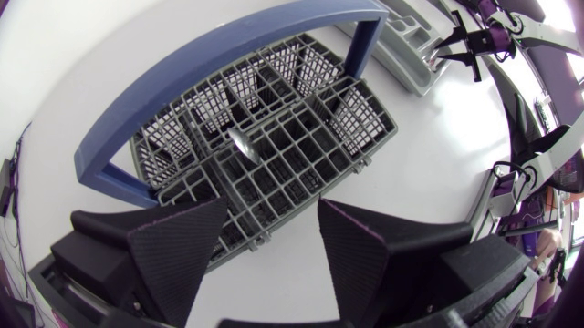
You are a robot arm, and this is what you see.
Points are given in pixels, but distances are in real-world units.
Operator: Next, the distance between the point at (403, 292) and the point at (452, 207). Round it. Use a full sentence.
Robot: A straight line from the point at (403, 292) to the point at (452, 207) would be 0.37m long.
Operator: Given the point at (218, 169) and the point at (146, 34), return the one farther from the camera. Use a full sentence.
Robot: Between the point at (218, 169) and the point at (146, 34), the object deeper in the scene is the point at (146, 34).
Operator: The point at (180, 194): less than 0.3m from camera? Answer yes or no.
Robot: yes
